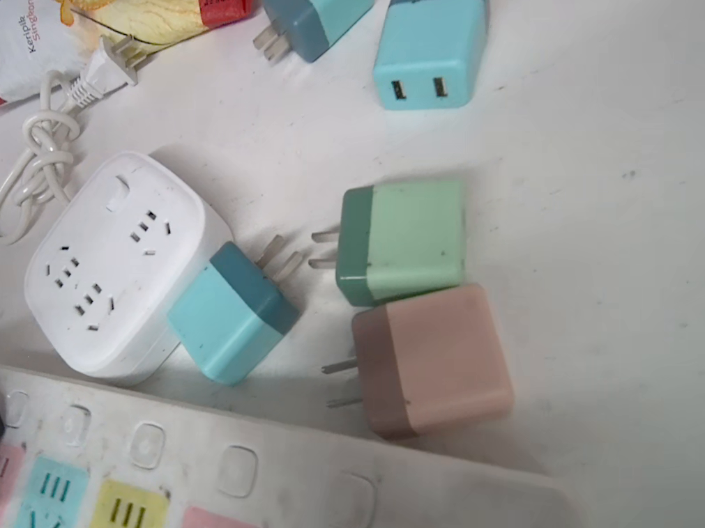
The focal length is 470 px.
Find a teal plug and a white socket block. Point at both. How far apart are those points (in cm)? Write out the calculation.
Teal plug: at (231, 317), depth ≈ 19.1 cm
White socket block: at (114, 271), depth ≈ 22.3 cm
Offset across the image ≈ 6.2 cm
Depth offset = 22.3 - 19.1 = 3.2 cm
Straight-line distance = √(offset across the image² + depth offset²) = √(6.2² + 3.2²) = 7.0 cm
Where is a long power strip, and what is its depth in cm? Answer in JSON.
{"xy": [449, 523], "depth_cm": 12.5}
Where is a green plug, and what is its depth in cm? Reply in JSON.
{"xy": [405, 241], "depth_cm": 17.0}
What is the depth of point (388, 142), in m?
0.218
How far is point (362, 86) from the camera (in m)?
0.236
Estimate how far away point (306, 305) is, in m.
0.209
